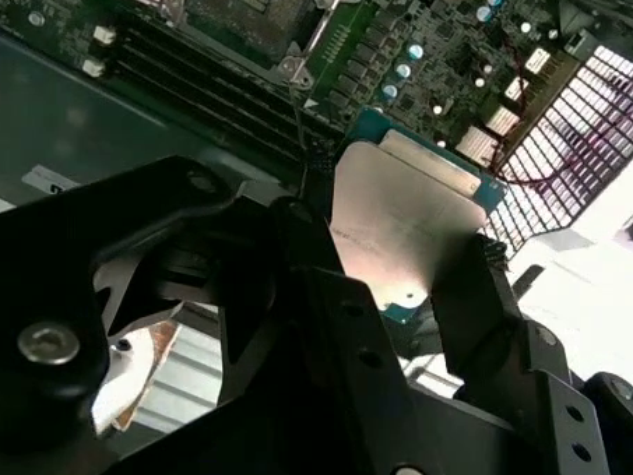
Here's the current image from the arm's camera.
The image puts pixel <611, 147> at a depth of 8.2 inches.
Measured from the camera, pixel <608, 349> is 17.4 inches away.
Pixel <425, 245> is at a depth of 5.8 inches.
Along the optical axis, pixel <621, 369> is offset behind pixel <600, 44> by 7.0 inches.
The distance from pixel <425, 245> to pixel <611, 147> is 4.3 inches.
